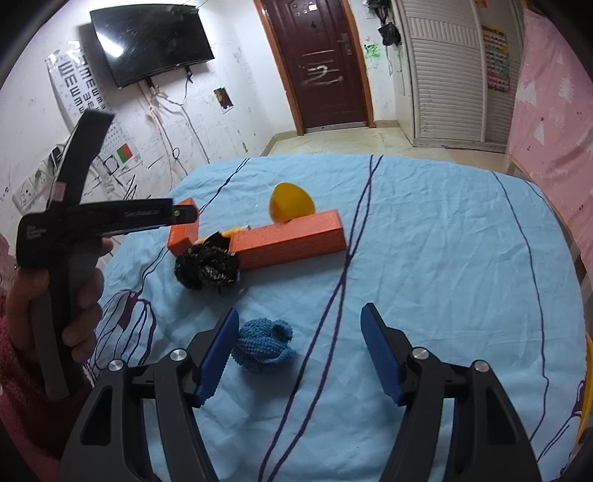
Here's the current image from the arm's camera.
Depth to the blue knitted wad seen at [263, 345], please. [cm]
11.3 centimeters.
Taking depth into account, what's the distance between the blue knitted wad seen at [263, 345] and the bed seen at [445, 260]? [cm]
14.3 centimeters.
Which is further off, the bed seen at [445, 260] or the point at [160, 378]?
The bed seen at [445, 260].
